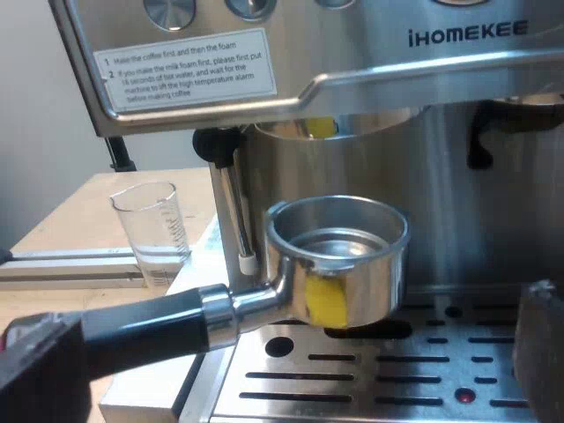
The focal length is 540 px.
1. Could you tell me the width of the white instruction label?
2.4 centimeters
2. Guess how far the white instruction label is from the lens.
20.8 centimeters
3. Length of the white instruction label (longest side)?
6.9 centimeters
